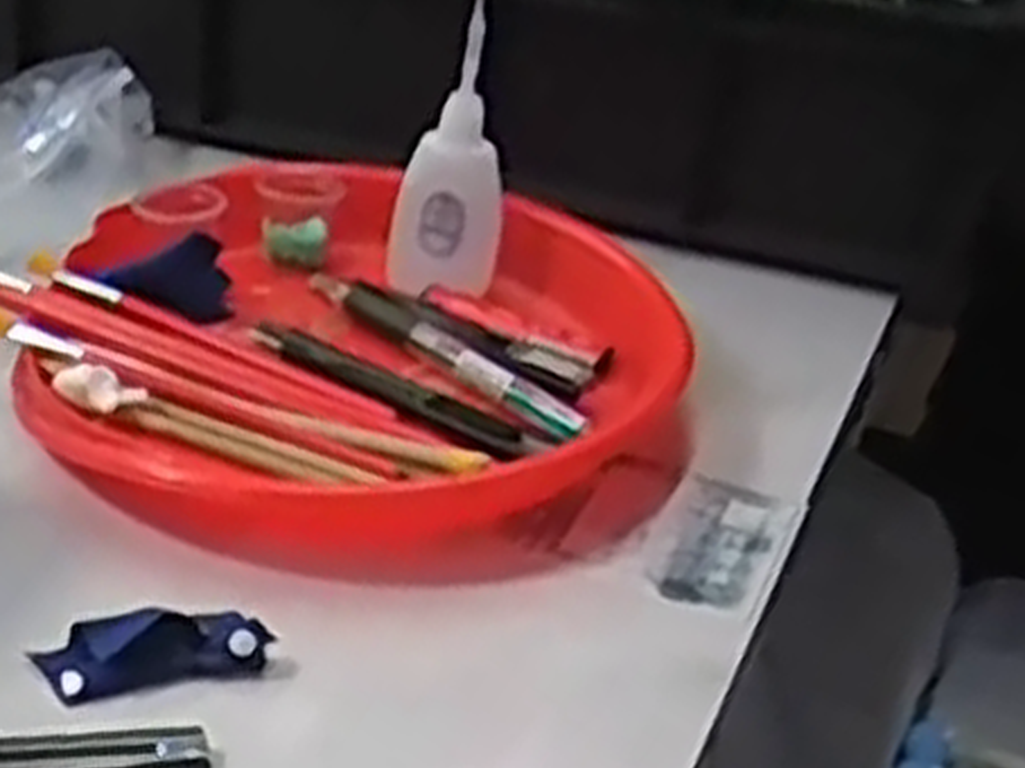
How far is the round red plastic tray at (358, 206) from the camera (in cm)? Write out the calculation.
Edge pixels: (11, 367), (687, 435)
Real size ≈ 25.2 cm
Size in pixels = √((687 - 11)² + (435 - 367)²) = 679 px
Focal length ≈ 1630 px
Depth = focal length · real size / size in pixels = 1630 · 25.2 / 679 = 60.5 cm
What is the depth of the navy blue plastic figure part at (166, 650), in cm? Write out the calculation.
Edge pixels: (37, 669), (270, 631)
Real size ≈ 6.9 cm
Size in pixels = √((270 - 37)² + (669 - 631)²) = 236 px
Depth = focal length · real size / size in pixels = 1630 · 6.9 / 236 = 47.7 cm
